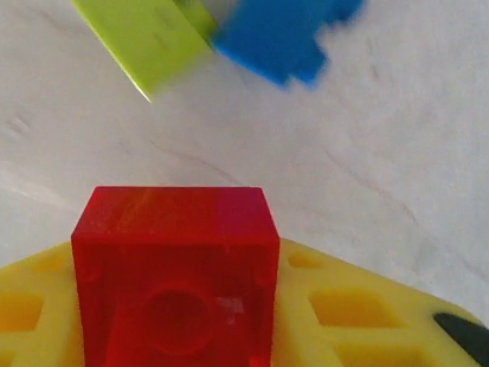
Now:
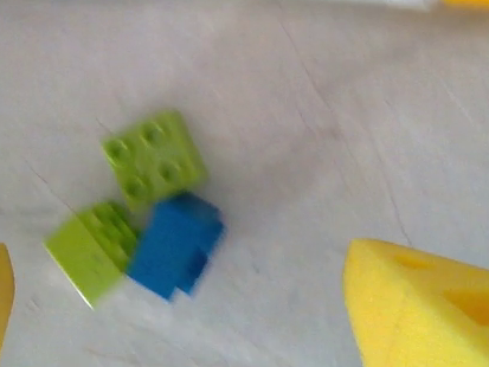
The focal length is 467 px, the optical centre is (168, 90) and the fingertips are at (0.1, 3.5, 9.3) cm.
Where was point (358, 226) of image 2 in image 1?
out of view
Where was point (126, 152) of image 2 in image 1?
out of view
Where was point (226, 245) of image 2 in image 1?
[341, 34]
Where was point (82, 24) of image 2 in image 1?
out of view
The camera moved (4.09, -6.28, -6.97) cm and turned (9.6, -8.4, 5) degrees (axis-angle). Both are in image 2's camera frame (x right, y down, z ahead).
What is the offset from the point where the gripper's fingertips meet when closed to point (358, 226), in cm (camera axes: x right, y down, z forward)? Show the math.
In image 1: out of view, so can't triangulate
Depth by eye ≈ 17.9 cm
Right of the camera = (x - centre x) * depth / focal length = (358 - 168) * 17.9 / 467 = 7.3 cm
Down from the camera = (y - centre y) * depth / focal length = (226 - 90) * 17.9 / 467 = 5.2 cm
From the fingertips = (right, down, depth) - fingertips = (7.3, 5.2, 17.9) - (0.1, 3.5, 9.3) = (7.2, 1.7, 8.6) cm
Between the fingers? no
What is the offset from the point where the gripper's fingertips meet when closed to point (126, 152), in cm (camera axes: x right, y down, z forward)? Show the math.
In image 1: out of view, so can't triangulate
Depth by eye ≈ 18.3 cm
Right of the camera = (x - centre x) * depth / focal length = (126 - 168) * 18.3 / 467 = -1.6 cm
Down from the camera = (y - centre y) * depth / focal length = (152 - 90) * 18.3 / 467 = 2.4 cm
From the fingertips = (right, down, depth) - fingertips = (-1.6, 2.4, 18.3) - (0.1, 3.5, 9.3) = (-1.7, -1.1, 9.0) cm
Between the fingers? no
